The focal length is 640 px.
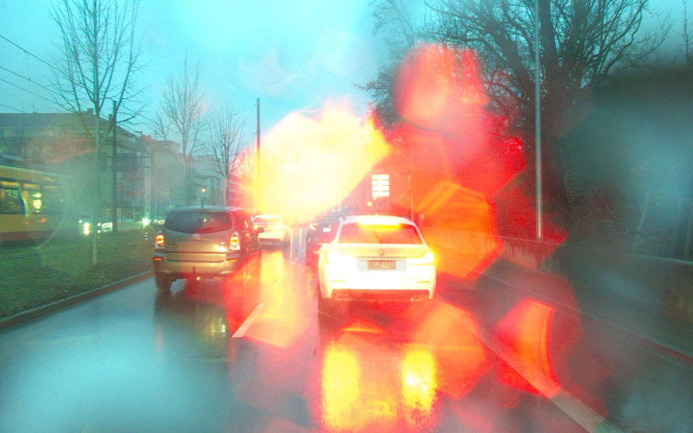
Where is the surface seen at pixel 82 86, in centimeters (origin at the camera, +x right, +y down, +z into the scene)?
(-626, -295, 1522)

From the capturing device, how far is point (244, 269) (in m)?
11.8

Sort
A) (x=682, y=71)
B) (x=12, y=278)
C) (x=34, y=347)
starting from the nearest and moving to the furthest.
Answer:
(x=34, y=347), (x=682, y=71), (x=12, y=278)

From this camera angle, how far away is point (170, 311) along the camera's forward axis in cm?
1136

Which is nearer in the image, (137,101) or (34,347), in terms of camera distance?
(34,347)

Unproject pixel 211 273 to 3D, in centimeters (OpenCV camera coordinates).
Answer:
(-242, 97, 1157)

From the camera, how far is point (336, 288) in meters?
9.19

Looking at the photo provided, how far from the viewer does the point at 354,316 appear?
29.7 ft

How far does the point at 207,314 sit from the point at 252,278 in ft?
3.31

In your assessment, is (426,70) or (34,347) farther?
(426,70)

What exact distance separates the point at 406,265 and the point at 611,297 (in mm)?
4282

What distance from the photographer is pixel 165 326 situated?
1141 centimetres

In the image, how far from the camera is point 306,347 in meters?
9.03

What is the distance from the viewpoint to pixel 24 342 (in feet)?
24.0

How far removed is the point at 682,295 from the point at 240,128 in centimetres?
2899

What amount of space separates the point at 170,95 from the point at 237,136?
1093 centimetres

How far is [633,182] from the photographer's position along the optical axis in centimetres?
1154

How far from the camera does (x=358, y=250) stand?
920 cm

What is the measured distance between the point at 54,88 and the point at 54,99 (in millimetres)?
363

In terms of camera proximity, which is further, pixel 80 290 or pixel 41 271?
pixel 41 271

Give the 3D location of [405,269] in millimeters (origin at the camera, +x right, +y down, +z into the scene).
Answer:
(848, 728, 9283)

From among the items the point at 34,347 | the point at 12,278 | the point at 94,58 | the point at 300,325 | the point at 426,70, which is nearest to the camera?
the point at 34,347

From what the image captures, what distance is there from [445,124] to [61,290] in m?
31.0
